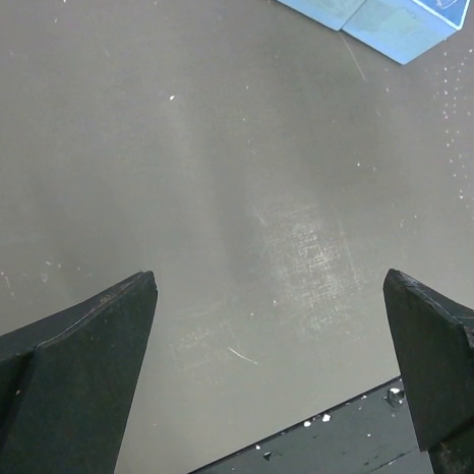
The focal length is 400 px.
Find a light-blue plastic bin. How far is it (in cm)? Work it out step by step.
Position in the image: (404, 20)
Endpoints: (345, 24), (462, 24)
Size in pixels = 462 − 345 = 117 px
Real size ≈ 9.3 cm
Depth = focal length × real size ÷ size in pixels = 400 × 9.3 ÷ 117 = 31.8 cm
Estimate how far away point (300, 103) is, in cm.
34.5
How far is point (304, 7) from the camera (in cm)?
33.8
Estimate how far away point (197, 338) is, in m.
0.31
